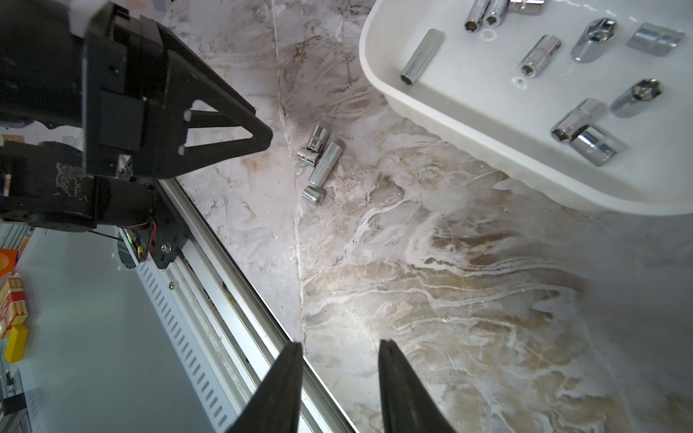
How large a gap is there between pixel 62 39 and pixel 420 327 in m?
0.284

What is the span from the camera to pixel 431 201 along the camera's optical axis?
232 mm

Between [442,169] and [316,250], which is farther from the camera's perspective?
[316,250]

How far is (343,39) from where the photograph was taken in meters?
0.294

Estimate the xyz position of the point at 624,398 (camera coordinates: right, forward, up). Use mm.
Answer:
(195, 167, -118)

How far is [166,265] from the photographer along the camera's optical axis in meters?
0.357

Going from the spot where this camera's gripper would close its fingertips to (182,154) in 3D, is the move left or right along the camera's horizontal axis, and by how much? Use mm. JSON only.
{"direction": "left", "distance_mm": 98}

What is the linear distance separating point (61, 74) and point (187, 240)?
0.902 ft

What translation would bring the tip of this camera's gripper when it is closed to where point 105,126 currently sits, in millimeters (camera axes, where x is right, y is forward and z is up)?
(-115, 22, 90)

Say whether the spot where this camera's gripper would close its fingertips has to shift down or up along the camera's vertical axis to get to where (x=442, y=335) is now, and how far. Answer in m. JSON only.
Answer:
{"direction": "down", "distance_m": 0.049}

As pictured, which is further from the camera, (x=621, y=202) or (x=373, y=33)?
(x=373, y=33)

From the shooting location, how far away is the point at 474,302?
0.208 metres

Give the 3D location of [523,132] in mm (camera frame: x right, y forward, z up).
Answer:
(156, 208, 66)

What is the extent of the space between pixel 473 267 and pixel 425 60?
19.0cm

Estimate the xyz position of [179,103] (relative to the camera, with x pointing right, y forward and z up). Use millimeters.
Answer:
(-88, 132, 57)

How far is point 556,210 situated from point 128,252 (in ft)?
1.853

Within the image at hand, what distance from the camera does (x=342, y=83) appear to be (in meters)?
0.287

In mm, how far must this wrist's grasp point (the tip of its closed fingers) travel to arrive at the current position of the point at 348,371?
174

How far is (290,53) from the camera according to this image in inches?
12.75

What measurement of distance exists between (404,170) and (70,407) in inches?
25.41

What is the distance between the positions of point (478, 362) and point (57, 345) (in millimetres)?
700

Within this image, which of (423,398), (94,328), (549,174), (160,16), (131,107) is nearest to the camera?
(423,398)

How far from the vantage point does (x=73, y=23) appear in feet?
0.360

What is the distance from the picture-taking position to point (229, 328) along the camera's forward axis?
0.305 metres

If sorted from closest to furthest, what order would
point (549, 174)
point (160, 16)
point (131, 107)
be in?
point (131, 107) < point (549, 174) < point (160, 16)

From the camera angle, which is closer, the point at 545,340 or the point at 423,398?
the point at 423,398

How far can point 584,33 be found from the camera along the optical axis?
18.6cm
